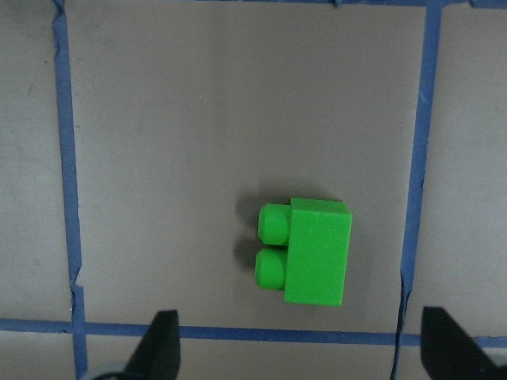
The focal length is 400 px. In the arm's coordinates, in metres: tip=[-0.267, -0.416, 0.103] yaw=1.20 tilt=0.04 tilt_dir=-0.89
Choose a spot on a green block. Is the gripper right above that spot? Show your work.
Green block: at (307, 252)
Going straight down, the gripper lands at: (290, 245)
Error right in the image ≈ 0.010 m
Error up in the image ≈ -0.005 m
Image right, in the arm's axes = (cos(yaw), sin(yaw)) = (cos(1.20), sin(1.20)) = (0.362, 0.932)
Image up, in the arm's axes = (-sin(yaw), cos(yaw)) = (-0.932, 0.362)
Move = error right × image right + error up × image up = 0.010 × (0.362, 0.932) + (-0.005) × (-0.932, 0.362) = (0.008, 0.008) m
Target = tip + move = (-0.267, -0.416) + (0.008, 0.008) = (-0.259, -0.408) m
Distance to move = √(0.008² + 0.008²) = 0.011 m
Lined up (within 0.02 m)? 0.011 < 0.02, so yes
